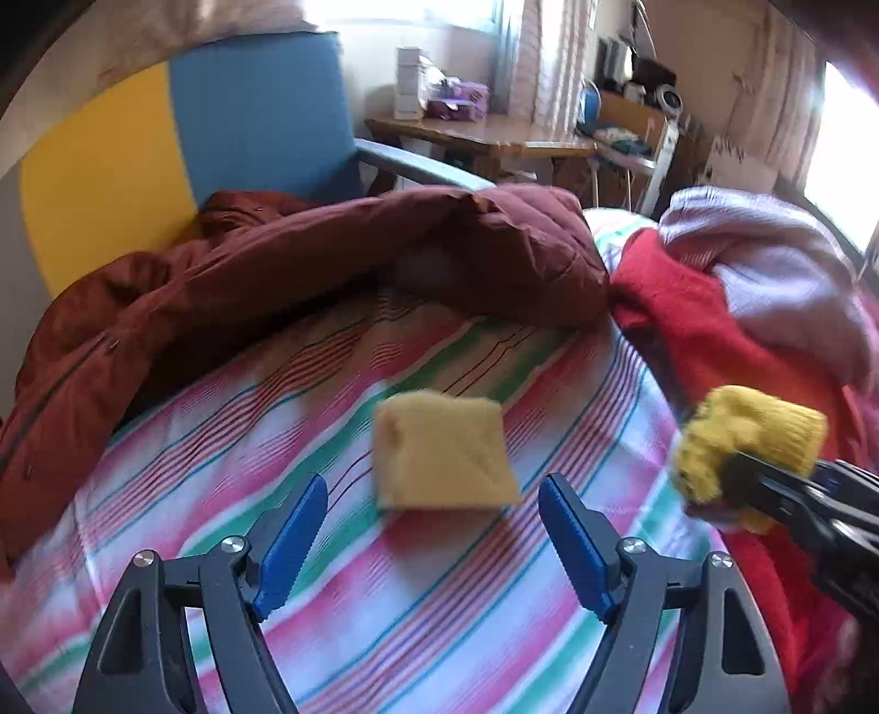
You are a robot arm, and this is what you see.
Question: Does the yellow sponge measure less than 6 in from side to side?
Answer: Yes.

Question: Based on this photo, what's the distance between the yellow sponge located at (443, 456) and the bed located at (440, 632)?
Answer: Approximately 3.5 in.

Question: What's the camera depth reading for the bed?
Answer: Approximately 5.2 in.

